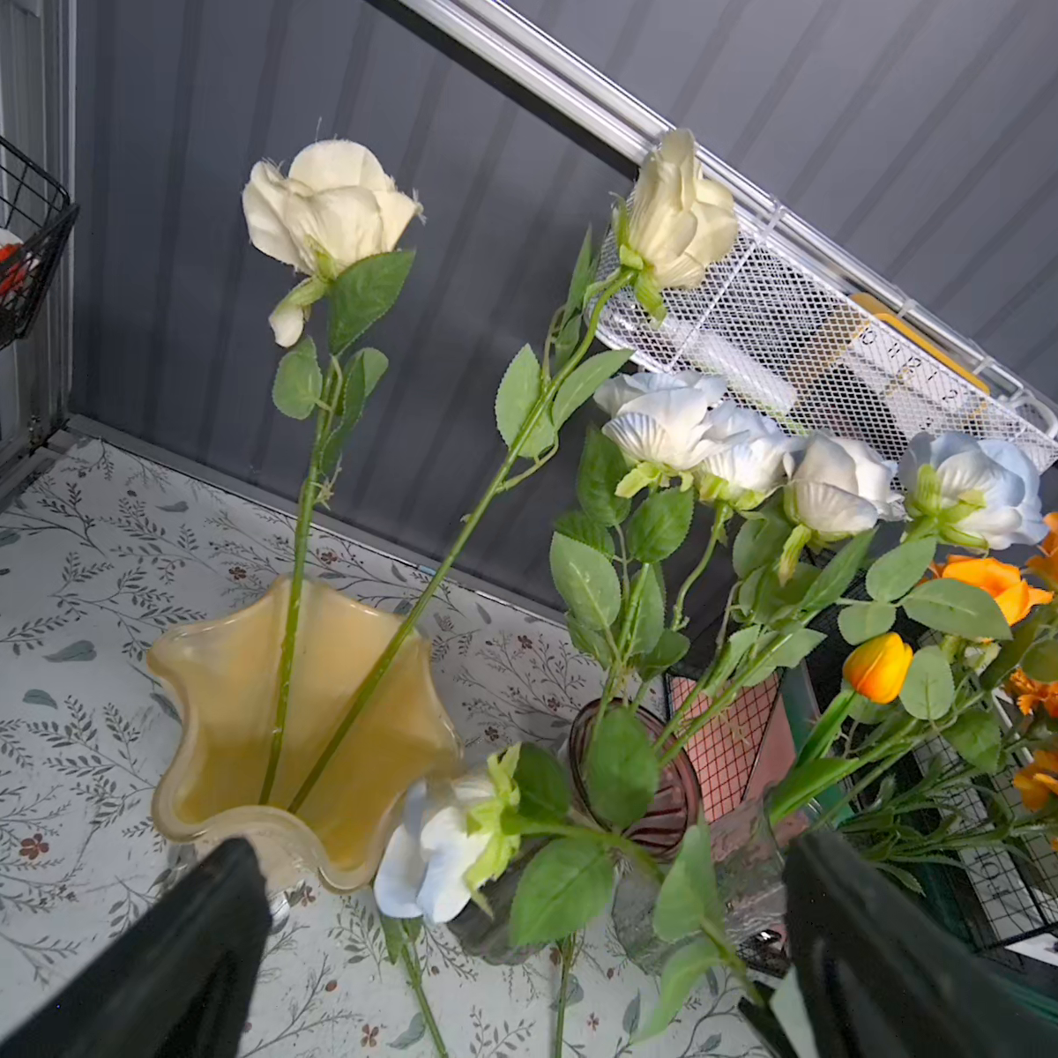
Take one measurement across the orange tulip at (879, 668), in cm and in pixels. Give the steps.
True span ≈ 4.3 cm
Edge pixels: (857, 691), (905, 643)
Span in the image = √((905 − 857)² + (691 − 643)²) = 68 px
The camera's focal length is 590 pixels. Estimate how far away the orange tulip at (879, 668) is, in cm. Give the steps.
Depth = focal length × true span ÷ span in the image = 590 × 4.3 ÷ 68 = 37.3 cm
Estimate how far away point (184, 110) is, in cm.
47.2
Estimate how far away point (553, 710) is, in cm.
64.5
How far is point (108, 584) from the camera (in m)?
0.51
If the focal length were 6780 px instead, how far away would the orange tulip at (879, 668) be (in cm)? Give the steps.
Depth = focal length × true span ÷ span in the image = 6780 × 4.3 ÷ 68 = 428.7 cm
